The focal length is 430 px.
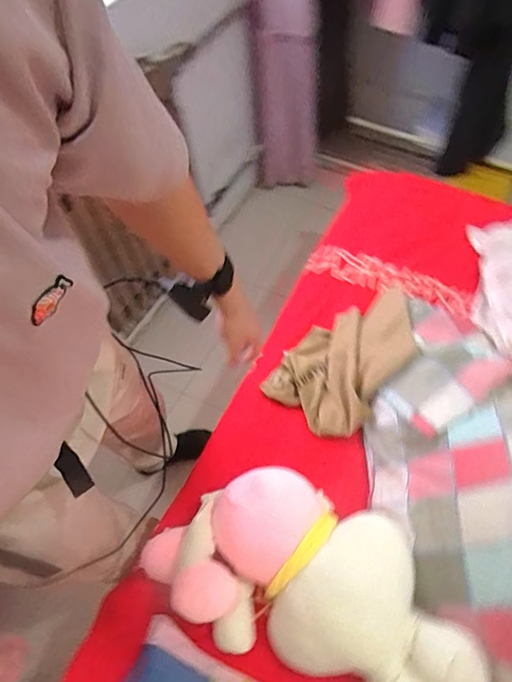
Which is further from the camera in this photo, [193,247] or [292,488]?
[292,488]

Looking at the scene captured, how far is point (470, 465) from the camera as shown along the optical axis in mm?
734

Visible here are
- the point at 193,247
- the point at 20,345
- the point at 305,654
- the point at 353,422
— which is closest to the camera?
the point at 20,345

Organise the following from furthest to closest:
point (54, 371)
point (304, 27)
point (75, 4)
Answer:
point (304, 27)
point (54, 371)
point (75, 4)

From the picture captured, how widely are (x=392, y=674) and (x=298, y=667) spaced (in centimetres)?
17.7

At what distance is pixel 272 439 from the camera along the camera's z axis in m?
1.03

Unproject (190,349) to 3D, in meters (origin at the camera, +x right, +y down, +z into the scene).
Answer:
(-0.212, 0.061, 1.565)

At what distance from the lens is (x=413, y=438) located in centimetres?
87.4

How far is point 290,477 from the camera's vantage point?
834 mm

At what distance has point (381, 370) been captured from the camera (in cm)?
100.4

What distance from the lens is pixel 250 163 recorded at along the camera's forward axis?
2.10 metres

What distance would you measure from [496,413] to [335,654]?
581 millimetres

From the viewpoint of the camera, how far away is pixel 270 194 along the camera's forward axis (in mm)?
2229

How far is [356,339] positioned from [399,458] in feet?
1.10

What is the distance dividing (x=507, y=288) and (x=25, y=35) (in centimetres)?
128.0

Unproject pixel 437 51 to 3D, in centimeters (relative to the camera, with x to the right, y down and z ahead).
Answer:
(61.7, -91.0, 155.6)

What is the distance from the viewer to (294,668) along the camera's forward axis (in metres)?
0.70

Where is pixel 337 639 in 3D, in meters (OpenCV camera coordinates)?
(0.150, 0.558, 0.680)

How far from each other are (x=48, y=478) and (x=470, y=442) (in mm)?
741

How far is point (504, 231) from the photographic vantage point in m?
1.27

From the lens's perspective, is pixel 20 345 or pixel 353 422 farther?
pixel 353 422

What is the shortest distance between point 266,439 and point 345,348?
0.31 metres
